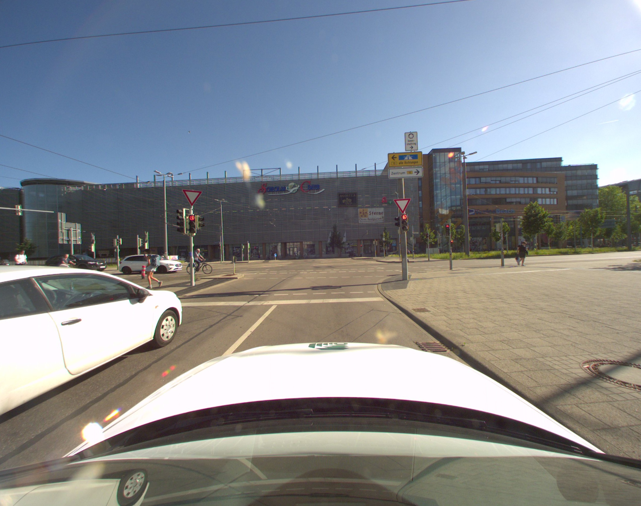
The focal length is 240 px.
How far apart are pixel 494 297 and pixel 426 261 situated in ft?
66.7

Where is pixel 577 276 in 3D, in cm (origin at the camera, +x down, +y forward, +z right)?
(99, 966, 1015)

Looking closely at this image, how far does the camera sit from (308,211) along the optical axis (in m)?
66.7

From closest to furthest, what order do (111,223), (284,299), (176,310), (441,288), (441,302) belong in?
(176,310) < (441,302) < (284,299) < (441,288) < (111,223)

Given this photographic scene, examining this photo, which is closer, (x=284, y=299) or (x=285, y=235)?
(x=284, y=299)

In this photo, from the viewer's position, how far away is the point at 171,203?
227 ft

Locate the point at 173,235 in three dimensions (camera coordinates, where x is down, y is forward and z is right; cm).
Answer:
(-453, 6887, -4353)

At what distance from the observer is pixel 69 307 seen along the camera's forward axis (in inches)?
102

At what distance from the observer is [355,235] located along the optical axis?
6617 centimetres

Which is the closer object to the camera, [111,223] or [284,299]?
[284,299]

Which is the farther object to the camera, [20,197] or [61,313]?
[20,197]

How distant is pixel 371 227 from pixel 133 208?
224ft

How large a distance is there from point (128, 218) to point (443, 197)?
9104cm

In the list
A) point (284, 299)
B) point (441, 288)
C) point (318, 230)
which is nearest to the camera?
point (284, 299)

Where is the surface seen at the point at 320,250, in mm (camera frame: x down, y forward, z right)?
(-241, 67172, -1191)

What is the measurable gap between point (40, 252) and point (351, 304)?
344 feet

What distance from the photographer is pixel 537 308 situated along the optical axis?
5243mm

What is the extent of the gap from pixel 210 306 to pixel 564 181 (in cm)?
10447

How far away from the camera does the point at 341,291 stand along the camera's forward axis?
921 centimetres

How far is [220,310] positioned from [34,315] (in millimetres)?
4288

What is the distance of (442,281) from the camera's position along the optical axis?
1026 centimetres

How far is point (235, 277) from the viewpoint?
13.6 m

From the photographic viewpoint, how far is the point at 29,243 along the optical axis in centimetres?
6056
